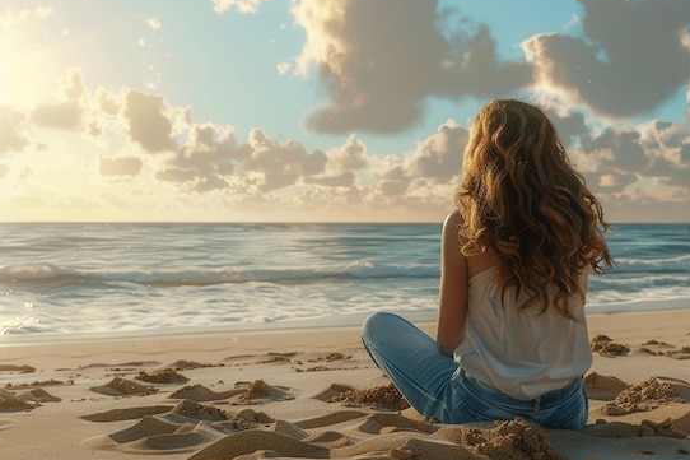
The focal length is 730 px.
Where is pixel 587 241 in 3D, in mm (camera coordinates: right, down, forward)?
(1000, 47, 2991)

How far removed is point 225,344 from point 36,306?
5.64 metres

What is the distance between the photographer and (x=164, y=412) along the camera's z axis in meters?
4.03

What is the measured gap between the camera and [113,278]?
17.0 metres

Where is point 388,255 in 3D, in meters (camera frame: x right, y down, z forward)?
(1.61, 0.94, 26.76)

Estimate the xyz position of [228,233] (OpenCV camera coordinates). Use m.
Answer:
(-6.00, 0.20, 37.74)

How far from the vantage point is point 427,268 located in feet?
68.2

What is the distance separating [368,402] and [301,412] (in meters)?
0.47

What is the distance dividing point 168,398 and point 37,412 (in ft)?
2.40

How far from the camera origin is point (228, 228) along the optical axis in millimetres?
41905

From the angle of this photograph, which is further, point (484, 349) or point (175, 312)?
point (175, 312)

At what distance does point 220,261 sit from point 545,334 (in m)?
20.5

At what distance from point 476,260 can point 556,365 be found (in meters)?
0.56

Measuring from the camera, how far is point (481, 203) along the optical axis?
118 inches

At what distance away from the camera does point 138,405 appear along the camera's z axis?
13.8 feet

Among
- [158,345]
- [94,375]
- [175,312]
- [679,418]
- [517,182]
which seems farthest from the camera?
[175,312]

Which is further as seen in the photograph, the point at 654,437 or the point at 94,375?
the point at 94,375

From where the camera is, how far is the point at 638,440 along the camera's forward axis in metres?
3.09

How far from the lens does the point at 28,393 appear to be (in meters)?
4.87

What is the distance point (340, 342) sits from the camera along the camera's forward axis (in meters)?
8.14

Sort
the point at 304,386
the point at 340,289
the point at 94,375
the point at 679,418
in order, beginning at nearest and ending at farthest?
the point at 679,418 → the point at 304,386 → the point at 94,375 → the point at 340,289

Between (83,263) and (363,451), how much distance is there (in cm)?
1990

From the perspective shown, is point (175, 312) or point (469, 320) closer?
point (469, 320)
